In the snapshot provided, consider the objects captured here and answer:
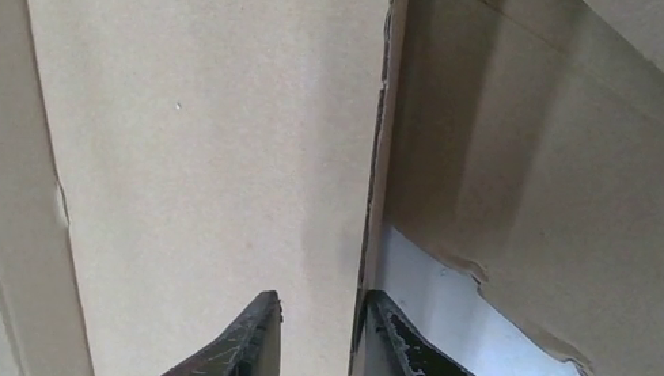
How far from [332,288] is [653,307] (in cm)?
8.7

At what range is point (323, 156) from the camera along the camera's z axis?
0.542 ft

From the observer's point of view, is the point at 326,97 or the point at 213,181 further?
the point at 213,181

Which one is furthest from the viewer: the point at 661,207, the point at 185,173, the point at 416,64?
the point at 185,173

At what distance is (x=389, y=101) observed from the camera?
0.151 metres

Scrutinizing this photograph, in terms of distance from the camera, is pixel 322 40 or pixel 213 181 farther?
pixel 213 181

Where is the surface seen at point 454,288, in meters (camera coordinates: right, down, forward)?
(0.034, 0.028, 0.161)

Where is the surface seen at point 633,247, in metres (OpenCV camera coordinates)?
(0.068, 0.013, 0.130)

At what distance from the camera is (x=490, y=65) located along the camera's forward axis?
5.41 inches

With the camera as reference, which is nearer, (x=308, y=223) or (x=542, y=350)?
(x=542, y=350)

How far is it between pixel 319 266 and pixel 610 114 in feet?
0.301

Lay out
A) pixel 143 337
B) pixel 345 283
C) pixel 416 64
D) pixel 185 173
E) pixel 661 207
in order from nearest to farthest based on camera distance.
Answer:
pixel 661 207 → pixel 416 64 → pixel 345 283 → pixel 185 173 → pixel 143 337

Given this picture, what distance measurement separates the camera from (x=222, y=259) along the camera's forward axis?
0.659 feet

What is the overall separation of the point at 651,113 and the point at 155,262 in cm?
17.2

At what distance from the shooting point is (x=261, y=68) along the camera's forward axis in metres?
0.166

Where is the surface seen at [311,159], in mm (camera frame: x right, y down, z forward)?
(-6, -8, 167)

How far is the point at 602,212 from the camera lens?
0.132 m

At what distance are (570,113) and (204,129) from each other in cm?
10.8

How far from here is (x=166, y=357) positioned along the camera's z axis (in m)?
0.237

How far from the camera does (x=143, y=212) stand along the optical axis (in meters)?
0.215

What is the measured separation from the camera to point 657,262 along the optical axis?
12.7 cm

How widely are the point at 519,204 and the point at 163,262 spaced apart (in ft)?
0.442

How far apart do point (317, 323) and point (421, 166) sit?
0.064m
